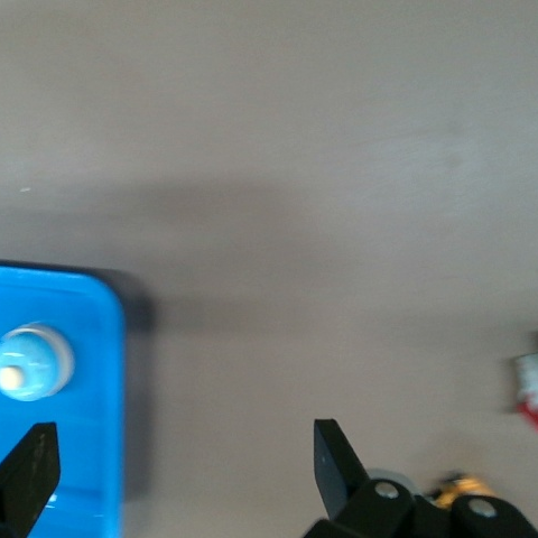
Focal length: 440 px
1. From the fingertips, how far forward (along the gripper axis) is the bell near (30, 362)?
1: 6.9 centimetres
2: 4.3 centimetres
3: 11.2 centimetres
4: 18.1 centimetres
4: 18.1 centimetres
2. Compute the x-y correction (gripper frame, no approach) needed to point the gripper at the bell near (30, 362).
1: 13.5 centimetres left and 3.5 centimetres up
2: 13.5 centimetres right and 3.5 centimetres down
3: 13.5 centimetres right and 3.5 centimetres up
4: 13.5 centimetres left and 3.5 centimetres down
4: 13.5 centimetres left and 3.5 centimetres down
